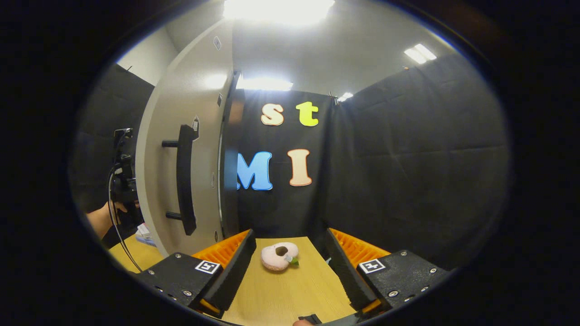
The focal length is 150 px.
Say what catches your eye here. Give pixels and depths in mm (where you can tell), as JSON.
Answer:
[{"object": "coaster", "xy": [279, 256], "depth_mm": 555}, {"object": "table", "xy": [290, 294]}, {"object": "door handle", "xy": [186, 179], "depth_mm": 129}]

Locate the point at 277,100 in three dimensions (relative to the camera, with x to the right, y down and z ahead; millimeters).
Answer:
(-105, -592, 1045)

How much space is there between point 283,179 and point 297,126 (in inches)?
17.82

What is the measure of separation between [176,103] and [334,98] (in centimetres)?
127.6

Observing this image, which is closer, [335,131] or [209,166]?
[209,166]

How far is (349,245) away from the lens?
0.328 ft

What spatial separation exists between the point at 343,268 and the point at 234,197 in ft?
2.16

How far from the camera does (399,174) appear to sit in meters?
0.54

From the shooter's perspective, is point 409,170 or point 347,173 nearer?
point 409,170

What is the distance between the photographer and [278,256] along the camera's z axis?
548mm

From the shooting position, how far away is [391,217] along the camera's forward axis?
1.740ft

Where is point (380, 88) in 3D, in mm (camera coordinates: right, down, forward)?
(531, -527, 619)

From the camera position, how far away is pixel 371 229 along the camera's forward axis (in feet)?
2.01

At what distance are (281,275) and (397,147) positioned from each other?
2.859 ft

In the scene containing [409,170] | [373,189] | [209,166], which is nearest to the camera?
[209,166]

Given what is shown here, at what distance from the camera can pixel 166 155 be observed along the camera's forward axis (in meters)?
0.13

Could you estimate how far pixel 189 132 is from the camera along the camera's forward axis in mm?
132

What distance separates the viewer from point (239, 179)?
91.6cm
